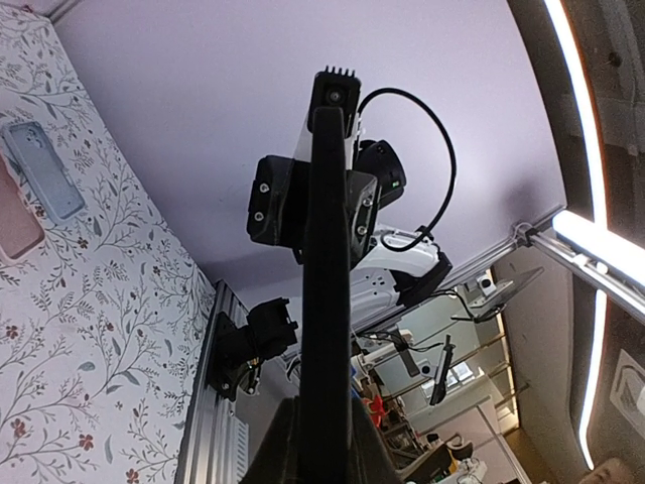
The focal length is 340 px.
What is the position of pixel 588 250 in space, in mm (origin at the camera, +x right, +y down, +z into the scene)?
(559, 27, 566)

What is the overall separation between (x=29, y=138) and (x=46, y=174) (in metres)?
0.060

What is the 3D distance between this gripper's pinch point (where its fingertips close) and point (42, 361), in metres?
0.303

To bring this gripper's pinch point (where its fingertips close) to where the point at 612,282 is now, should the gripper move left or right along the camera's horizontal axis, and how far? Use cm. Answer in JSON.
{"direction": "right", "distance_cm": 57.1}

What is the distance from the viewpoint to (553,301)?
3252mm

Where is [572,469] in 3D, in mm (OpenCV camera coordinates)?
(3975, 3641, 3511)

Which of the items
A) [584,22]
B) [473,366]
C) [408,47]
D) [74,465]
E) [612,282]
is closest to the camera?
[74,465]

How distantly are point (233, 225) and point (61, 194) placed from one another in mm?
387

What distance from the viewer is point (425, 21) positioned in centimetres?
61.0

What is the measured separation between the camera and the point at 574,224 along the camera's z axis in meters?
0.622

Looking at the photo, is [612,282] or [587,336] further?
[587,336]

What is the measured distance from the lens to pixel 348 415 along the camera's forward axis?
6.9 centimetres

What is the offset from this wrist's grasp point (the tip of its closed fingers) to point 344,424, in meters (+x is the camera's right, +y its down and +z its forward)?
(0.005, -0.011, -0.026)

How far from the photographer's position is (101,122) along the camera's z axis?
544 mm

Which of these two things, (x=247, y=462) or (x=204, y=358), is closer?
(x=247, y=462)

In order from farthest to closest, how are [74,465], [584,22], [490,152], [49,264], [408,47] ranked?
[584,22] > [490,152] > [408,47] > [49,264] > [74,465]

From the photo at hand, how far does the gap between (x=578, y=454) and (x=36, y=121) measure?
6.172 m

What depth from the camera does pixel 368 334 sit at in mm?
863

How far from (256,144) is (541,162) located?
72.1cm

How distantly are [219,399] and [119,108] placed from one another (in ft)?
1.914

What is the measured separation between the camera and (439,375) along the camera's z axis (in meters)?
0.705

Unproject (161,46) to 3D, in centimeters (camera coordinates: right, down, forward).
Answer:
(-31.2, -37.6, 55.9)

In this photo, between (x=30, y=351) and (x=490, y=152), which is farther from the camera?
(x=490, y=152)

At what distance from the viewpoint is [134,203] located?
1.820ft

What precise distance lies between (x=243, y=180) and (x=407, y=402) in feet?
16.465

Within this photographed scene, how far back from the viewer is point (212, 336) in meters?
0.590

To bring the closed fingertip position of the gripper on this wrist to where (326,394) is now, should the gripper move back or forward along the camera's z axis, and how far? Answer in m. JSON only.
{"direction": "back", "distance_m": 0.022}
